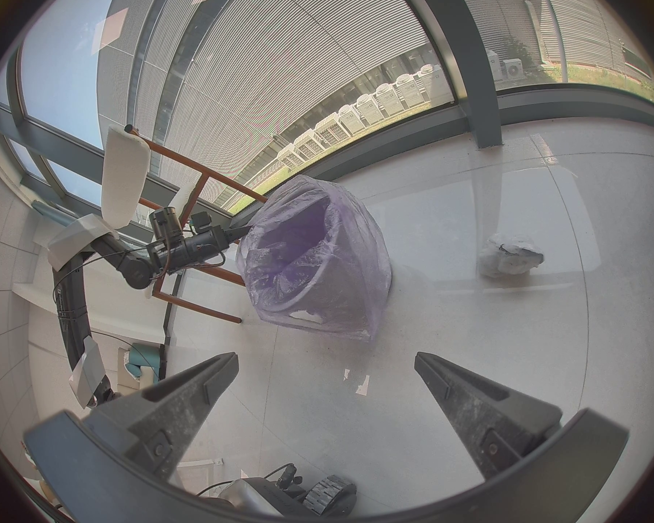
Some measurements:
In the real scene, the point at (246, 102) and the point at (354, 111) are separated by 36.2 cm, point to point.
Looking at the point at (390, 168) and the point at (443, 194), what sits nearer the lens is the point at (443, 194).
The depth of the point at (390, 135) is 50.1 cm.
